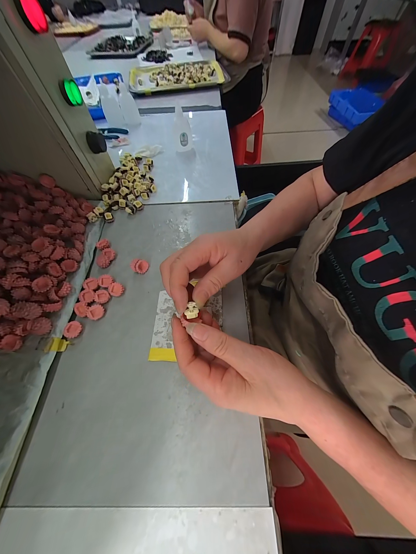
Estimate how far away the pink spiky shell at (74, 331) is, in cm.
24.2
